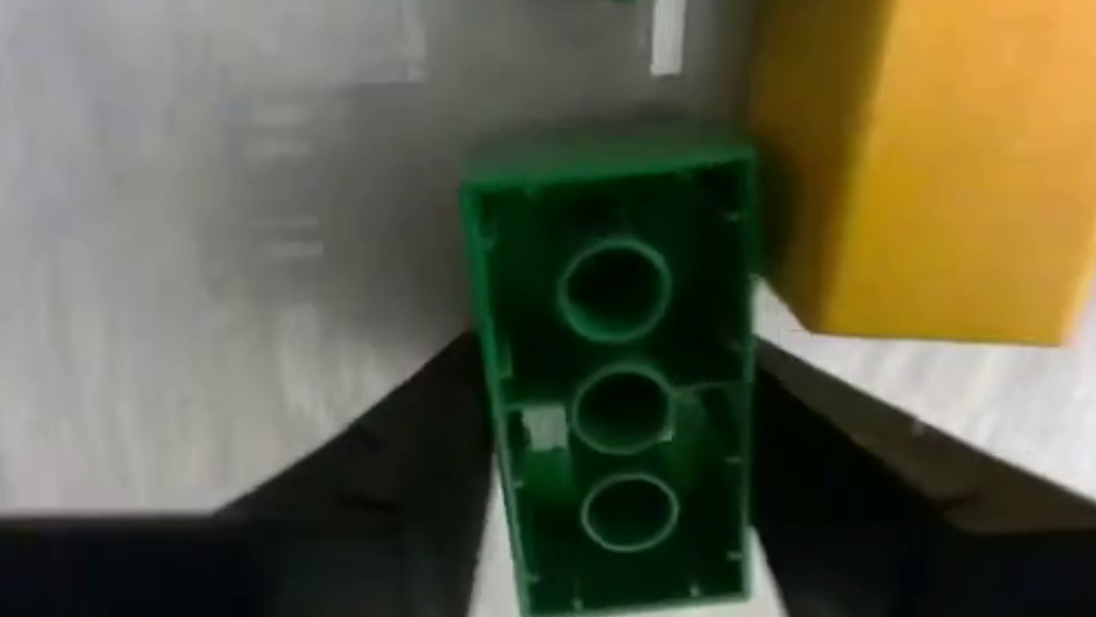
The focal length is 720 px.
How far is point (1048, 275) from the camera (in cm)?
7.2
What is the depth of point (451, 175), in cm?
9.7
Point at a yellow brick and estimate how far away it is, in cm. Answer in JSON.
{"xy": [973, 71], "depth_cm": 6.4}
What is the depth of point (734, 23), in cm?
9.0
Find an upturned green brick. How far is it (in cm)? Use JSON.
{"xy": [619, 396], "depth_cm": 8.6}
